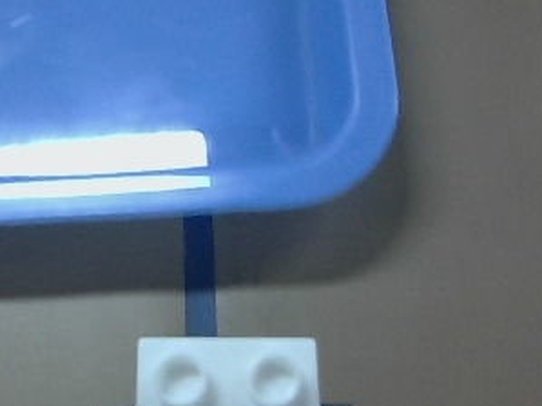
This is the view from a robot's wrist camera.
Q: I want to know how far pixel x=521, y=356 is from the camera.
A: 26.3 cm.
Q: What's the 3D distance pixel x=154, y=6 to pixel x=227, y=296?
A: 11.7 cm.
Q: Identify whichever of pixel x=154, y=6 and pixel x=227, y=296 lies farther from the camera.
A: Pixel x=154, y=6.
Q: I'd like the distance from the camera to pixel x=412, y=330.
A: 26.6 cm.
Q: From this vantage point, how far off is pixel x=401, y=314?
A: 26.8 cm.
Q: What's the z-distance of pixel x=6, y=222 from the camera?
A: 25.3 cm.
